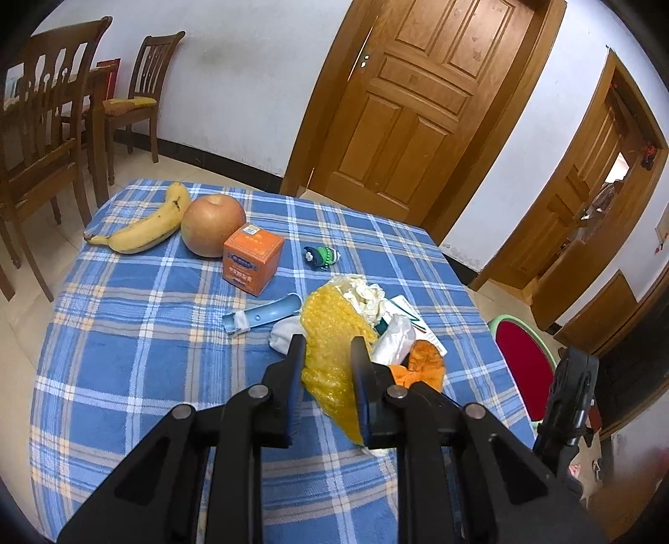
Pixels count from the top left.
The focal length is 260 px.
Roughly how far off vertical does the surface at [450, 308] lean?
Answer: 90°.
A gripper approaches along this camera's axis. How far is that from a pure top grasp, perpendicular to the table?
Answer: 50°.
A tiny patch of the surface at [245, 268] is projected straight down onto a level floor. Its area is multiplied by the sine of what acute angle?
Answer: 2°.
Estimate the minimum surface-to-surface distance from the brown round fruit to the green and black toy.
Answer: 7.9 centimeters.
